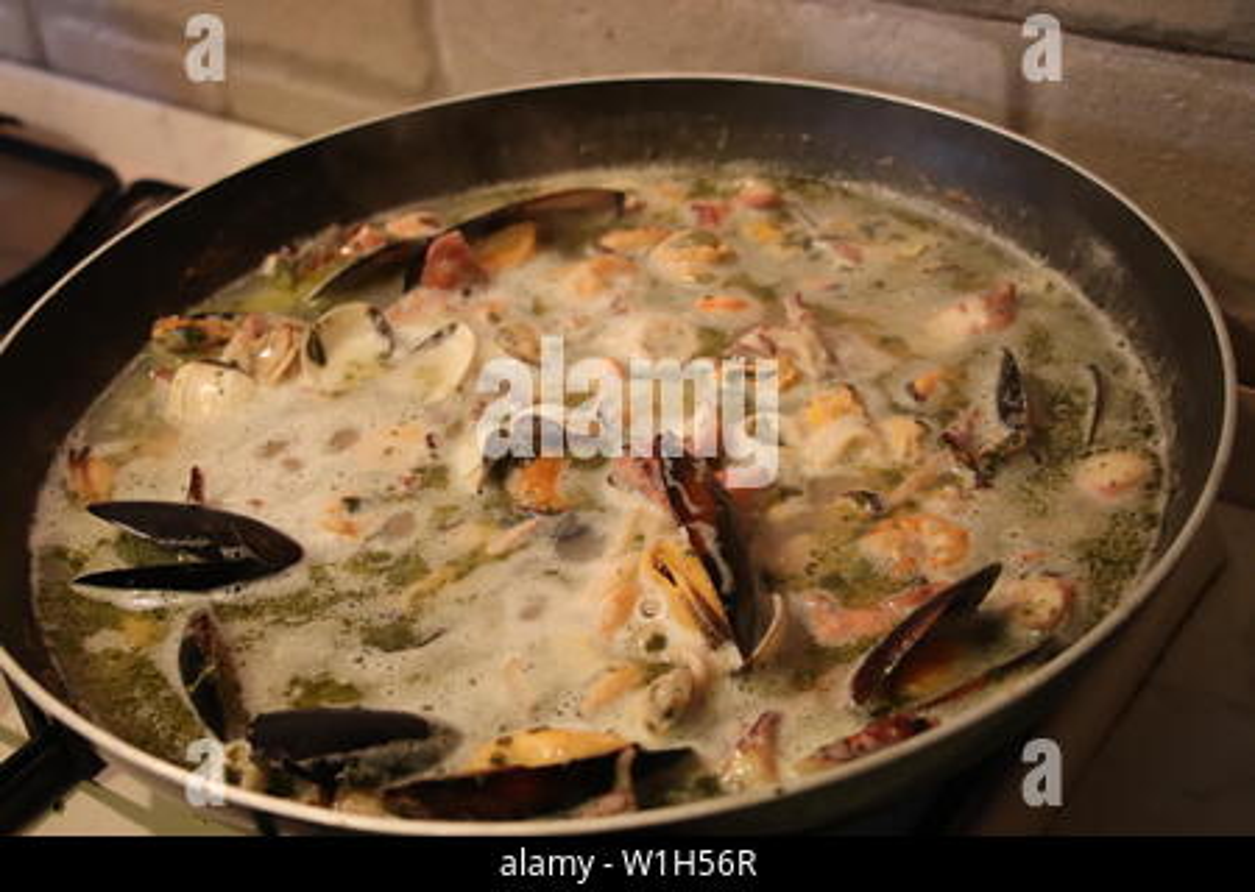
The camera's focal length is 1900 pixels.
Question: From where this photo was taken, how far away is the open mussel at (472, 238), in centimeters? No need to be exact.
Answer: 57 centimeters

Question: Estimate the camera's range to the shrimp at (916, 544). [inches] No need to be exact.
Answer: 18 inches

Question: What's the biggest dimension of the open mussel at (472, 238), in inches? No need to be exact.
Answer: 4 inches

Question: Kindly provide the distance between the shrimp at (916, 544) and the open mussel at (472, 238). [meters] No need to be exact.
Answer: 0.18 meters

